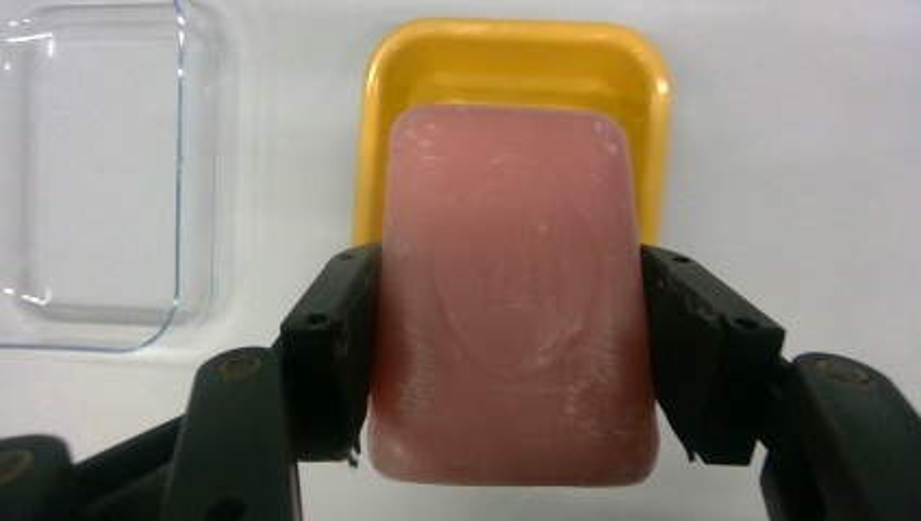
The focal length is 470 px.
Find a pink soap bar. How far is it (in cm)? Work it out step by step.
Position in the image: (513, 404)
Opposite edges: (512, 482), (518, 108)
Size in pixels = √((518 − 512)² + (482 − 108)²) = 374 px
True size ≈ 6.5 cm
Depth = focal length × true size ÷ size in pixels = 470 × 6.5 ÷ 374 = 8.2 cm
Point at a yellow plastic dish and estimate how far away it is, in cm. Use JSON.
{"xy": [494, 61], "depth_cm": 15.1}
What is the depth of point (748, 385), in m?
0.068
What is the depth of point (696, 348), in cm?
7.3
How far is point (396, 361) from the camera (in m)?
0.082
